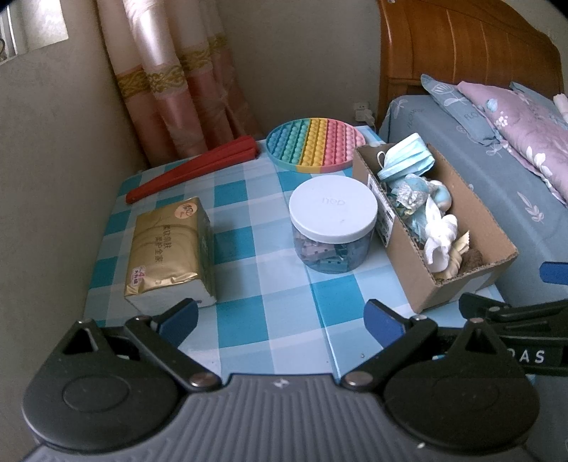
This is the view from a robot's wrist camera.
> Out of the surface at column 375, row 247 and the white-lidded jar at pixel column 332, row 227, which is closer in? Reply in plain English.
The white-lidded jar at pixel column 332, row 227, by the look of it.
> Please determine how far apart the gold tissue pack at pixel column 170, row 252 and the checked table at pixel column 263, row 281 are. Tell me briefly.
Just about 115 millimeters.
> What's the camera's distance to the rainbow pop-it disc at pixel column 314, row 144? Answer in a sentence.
It's roughly 486 millimeters from the lens.
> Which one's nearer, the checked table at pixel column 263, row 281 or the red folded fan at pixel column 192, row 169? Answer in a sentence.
The checked table is closer.
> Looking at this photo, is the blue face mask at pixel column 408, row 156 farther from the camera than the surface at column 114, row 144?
nope
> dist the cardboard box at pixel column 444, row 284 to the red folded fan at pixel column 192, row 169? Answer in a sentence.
It's about 452 millimeters.
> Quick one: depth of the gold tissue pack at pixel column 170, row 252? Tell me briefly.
About 280 millimeters from the camera.
